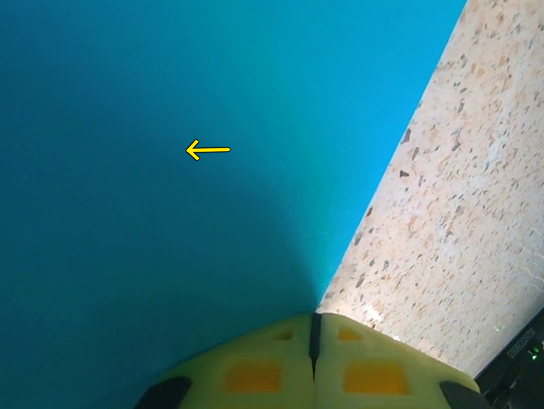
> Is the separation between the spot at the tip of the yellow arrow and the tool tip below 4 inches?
yes
